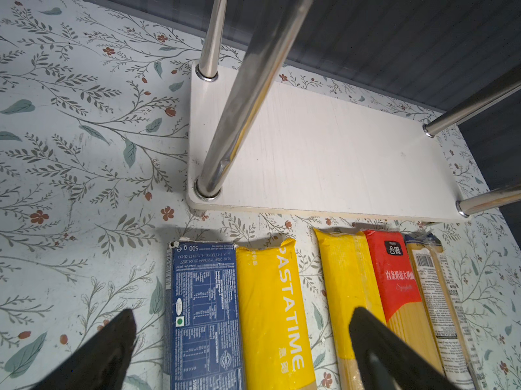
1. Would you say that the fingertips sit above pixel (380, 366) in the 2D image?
Yes
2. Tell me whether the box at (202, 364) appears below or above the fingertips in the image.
Below
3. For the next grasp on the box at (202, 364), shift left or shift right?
left
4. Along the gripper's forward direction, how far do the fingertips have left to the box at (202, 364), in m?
0.055
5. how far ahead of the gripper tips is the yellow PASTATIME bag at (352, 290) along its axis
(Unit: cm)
15.0
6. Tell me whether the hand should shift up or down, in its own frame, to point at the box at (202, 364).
down
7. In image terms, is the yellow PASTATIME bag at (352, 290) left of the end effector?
No
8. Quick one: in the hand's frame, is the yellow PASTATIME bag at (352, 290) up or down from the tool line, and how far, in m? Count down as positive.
0.154
